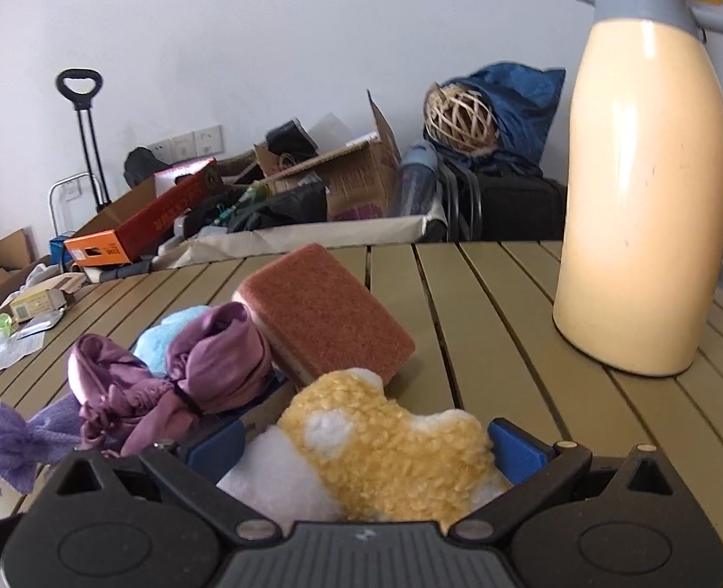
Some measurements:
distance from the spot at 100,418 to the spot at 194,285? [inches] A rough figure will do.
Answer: 14
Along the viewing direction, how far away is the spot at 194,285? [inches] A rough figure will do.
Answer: 18
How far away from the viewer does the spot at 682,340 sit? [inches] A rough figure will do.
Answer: 7
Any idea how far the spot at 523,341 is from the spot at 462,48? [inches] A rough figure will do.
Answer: 37
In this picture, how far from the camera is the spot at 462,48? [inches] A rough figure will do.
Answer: 33
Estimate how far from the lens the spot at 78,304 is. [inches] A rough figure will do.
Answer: 19
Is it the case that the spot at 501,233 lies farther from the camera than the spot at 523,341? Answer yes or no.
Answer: Yes
